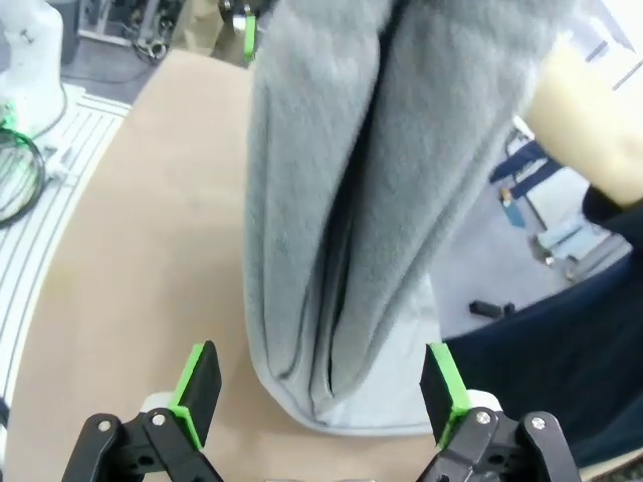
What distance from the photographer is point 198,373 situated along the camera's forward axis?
111 mm

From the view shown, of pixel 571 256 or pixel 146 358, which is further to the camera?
pixel 571 256

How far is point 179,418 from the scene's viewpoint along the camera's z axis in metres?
0.09

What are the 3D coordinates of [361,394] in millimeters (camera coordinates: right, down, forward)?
(54, 194, 462)

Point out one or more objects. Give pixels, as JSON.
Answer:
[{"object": "pants", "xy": [362, 192]}]

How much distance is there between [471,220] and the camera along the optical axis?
2.64 metres

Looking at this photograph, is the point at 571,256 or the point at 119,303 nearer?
the point at 119,303

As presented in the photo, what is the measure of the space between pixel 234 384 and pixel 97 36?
2.44m

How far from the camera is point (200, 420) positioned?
0.343 feet

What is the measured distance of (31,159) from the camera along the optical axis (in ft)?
1.71

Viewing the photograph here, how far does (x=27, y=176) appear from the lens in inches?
19.91

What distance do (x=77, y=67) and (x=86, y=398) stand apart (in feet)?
7.04

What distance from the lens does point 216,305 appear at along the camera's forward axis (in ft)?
1.43

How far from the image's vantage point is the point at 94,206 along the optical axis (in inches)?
16.35

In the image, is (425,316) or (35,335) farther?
(425,316)

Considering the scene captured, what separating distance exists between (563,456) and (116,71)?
7.769 feet

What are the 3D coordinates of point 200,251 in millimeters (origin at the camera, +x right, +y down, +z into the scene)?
(-158, 2, 462)

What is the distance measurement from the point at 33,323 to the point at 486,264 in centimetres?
259.1
